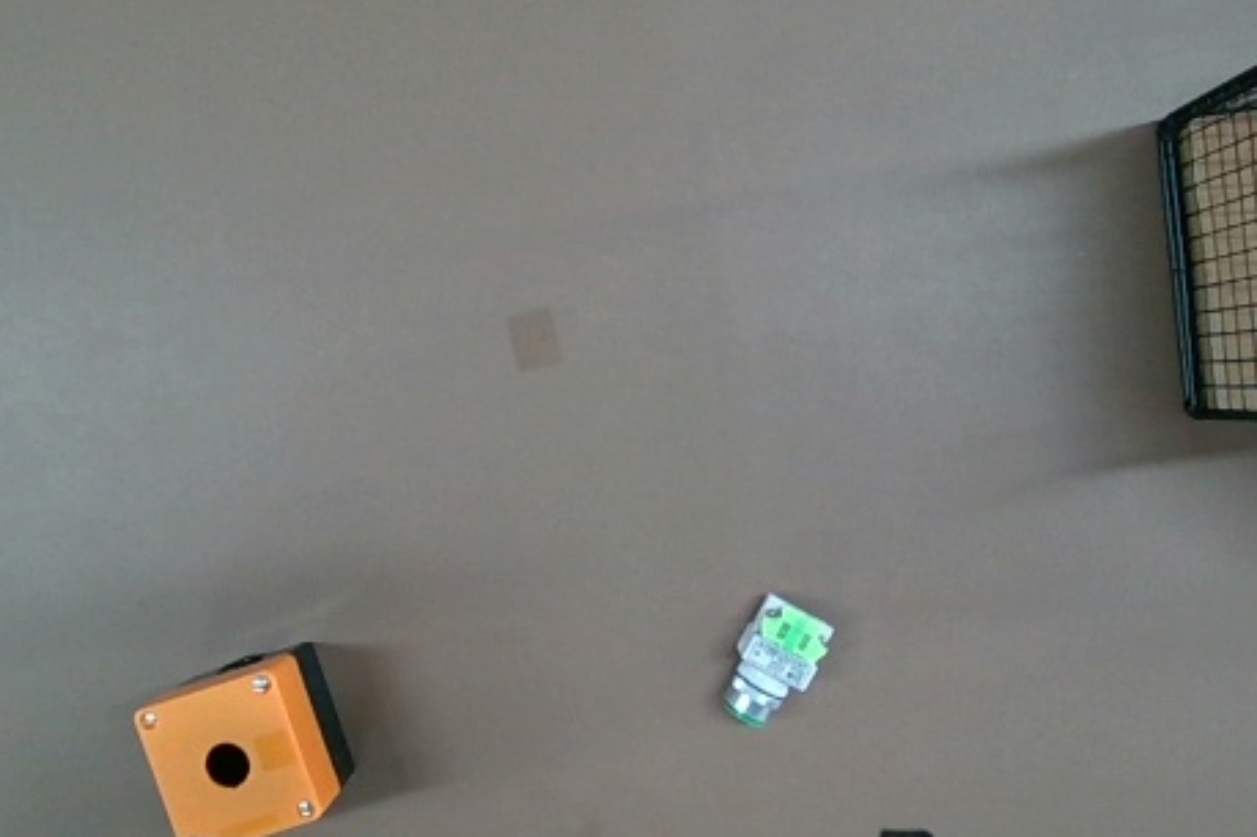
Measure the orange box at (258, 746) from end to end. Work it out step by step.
Actual span ≈ 9.2 cm
Endpoints: (154, 781), (339, 720)
Span in pixels = √((339 − 154)² + (781 − 720)²) = 195 px
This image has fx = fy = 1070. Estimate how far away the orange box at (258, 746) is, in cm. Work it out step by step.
Distance from the camera = focal length × actual span ÷ span in pixels = 1070 × 9.2 ÷ 195 = 50.5 cm
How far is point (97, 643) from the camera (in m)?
0.570
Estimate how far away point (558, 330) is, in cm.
55.9
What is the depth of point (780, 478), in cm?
56.3
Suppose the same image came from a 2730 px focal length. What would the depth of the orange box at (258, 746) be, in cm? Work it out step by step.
Distance from the camera = focal length × actual span ÷ span in pixels = 2730 × 9.2 ÷ 195 = 128.8 cm
